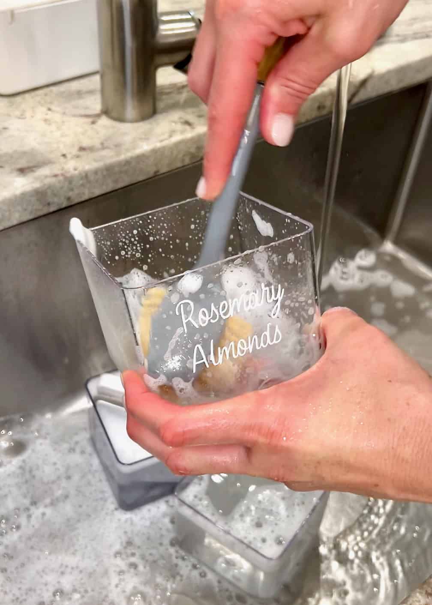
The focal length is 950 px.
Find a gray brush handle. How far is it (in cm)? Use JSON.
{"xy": [230, 188], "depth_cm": 50.2}
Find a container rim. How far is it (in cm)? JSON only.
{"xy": [227, 258], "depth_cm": 46.1}
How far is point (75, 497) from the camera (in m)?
0.665
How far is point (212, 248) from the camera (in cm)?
51.4
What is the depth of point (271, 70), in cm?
49.4
